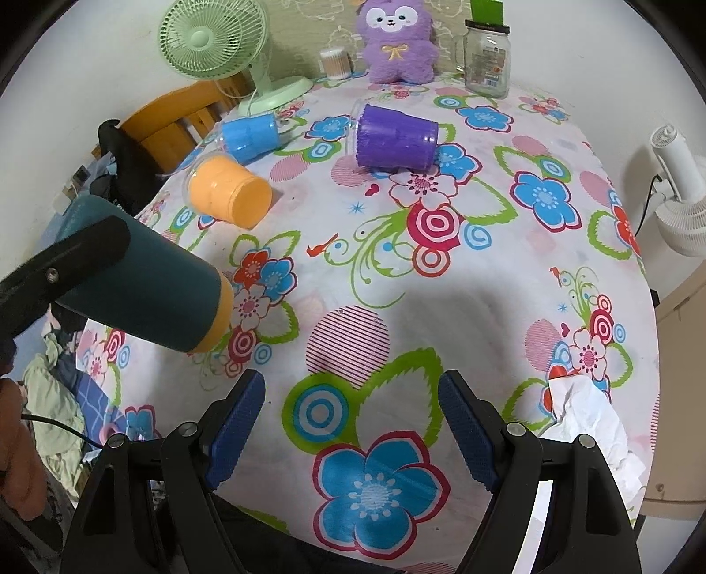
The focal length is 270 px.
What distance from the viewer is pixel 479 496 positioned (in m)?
0.122

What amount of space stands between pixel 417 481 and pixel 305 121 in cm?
46.2

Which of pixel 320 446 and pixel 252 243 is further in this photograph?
pixel 252 243

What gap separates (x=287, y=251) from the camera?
0.234m

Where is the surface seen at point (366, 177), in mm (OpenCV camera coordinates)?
(16, -128, 257)

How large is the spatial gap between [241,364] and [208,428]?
0.423 feet

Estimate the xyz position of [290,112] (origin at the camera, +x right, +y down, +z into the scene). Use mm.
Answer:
(-108, -336, 388)

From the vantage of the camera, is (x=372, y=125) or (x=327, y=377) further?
(x=372, y=125)

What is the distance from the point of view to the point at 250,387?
0.327ft

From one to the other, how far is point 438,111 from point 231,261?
0.338 m

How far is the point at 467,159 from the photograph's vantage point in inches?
9.60

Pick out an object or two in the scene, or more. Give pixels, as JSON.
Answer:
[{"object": "crumpled tissue", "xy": [591, 420]}]

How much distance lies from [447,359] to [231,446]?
0.450ft

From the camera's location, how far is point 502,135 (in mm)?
256

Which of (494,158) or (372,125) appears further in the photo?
(494,158)

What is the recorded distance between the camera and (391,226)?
8.76 inches

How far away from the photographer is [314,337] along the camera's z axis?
193 mm

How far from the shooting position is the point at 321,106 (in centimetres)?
37.3
